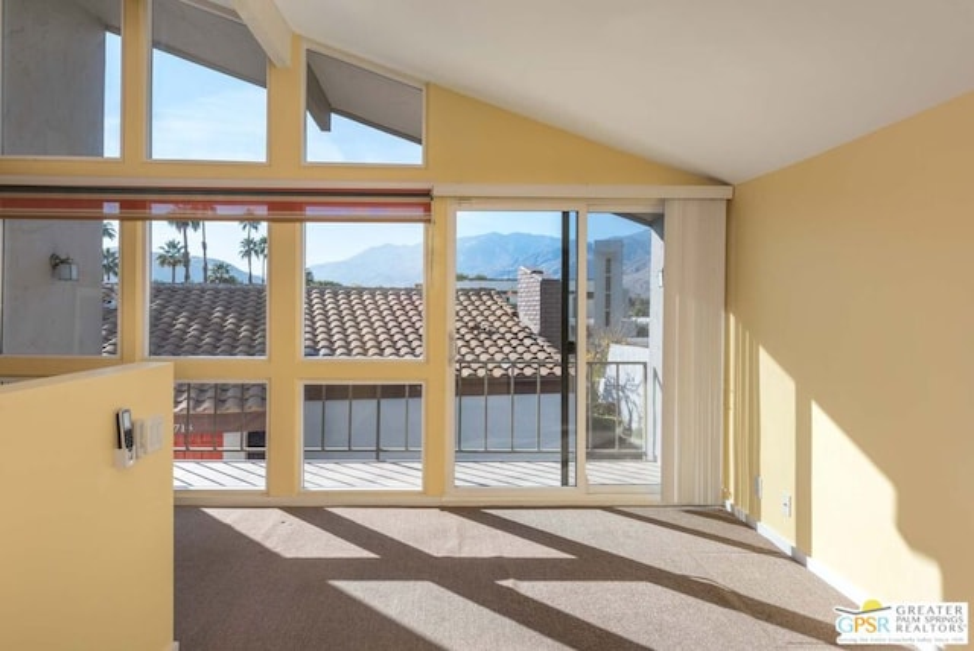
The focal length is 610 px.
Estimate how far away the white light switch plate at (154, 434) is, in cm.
205.1
